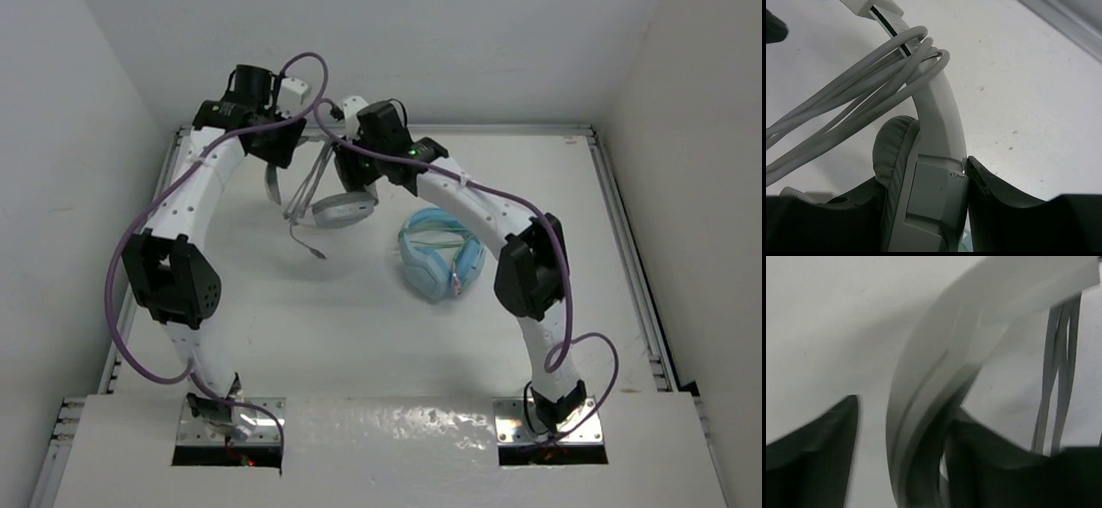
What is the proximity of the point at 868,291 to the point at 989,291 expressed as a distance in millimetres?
284

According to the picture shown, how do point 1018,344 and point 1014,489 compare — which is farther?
point 1018,344

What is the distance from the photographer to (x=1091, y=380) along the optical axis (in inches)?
14.17

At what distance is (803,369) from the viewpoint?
0.39 metres

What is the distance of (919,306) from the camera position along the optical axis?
35.6cm

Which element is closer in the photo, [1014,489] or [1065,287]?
[1014,489]

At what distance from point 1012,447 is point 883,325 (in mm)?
305

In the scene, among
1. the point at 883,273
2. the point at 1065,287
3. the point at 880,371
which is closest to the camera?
the point at 1065,287

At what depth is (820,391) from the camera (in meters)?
0.40

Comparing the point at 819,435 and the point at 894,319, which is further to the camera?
the point at 894,319

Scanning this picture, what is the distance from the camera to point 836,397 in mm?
398

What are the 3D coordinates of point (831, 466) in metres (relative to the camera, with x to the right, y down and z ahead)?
(-0.035, 0.028, 0.101)

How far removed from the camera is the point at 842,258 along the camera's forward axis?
1.148 feet

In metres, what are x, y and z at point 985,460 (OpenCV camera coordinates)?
(0.012, 0.018, 0.071)

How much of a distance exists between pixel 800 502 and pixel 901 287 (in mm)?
313

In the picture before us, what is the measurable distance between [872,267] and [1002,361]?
0.19 metres

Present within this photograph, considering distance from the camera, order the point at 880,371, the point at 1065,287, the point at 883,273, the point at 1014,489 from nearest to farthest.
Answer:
1. the point at 1014,489
2. the point at 1065,287
3. the point at 883,273
4. the point at 880,371

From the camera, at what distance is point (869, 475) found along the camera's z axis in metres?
0.42

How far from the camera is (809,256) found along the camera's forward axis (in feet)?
1.16

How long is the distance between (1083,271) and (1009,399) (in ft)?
0.96

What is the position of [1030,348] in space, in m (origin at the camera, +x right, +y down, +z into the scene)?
(0.111, -0.038, 0.357)

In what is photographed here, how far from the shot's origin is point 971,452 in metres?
0.08

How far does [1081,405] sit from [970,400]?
128mm
